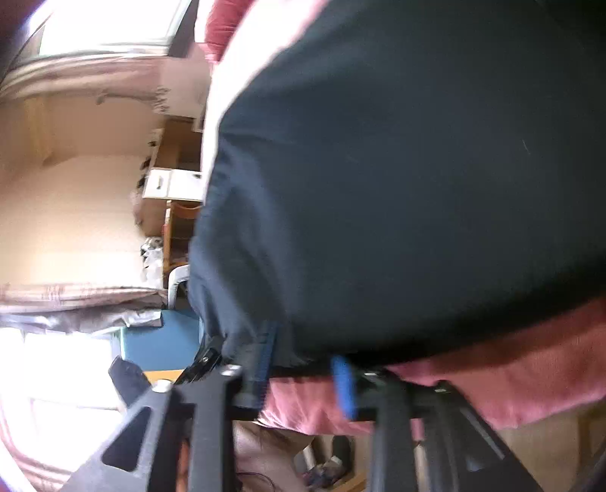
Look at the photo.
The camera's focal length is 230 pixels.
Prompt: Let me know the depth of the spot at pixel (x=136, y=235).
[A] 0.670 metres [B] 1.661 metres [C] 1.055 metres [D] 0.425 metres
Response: [B] 1.661 metres

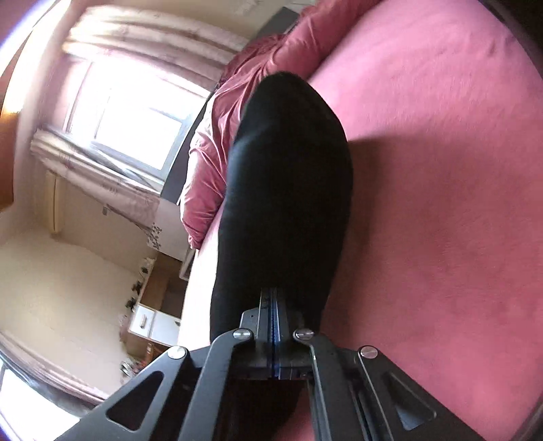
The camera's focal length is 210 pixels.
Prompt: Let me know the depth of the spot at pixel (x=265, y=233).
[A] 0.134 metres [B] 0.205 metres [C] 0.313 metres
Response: [A] 0.134 metres

